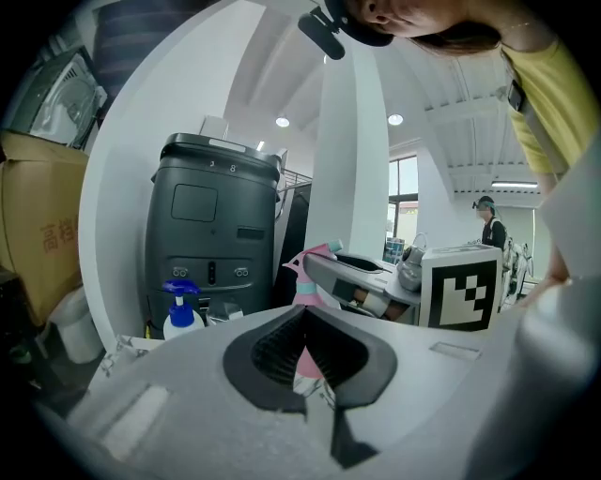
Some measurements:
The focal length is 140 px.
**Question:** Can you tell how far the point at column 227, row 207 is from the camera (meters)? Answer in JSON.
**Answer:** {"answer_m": 0.479}

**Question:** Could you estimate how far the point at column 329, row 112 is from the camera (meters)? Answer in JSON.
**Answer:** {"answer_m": 0.489}

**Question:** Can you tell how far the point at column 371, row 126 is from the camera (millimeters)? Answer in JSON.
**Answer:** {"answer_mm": 396}

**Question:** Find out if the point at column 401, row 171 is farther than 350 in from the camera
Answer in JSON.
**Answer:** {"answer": false}

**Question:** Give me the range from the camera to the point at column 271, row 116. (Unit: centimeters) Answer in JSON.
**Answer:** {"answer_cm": 415.7}

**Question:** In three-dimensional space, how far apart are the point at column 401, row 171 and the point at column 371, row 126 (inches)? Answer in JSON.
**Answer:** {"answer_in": 246.6}

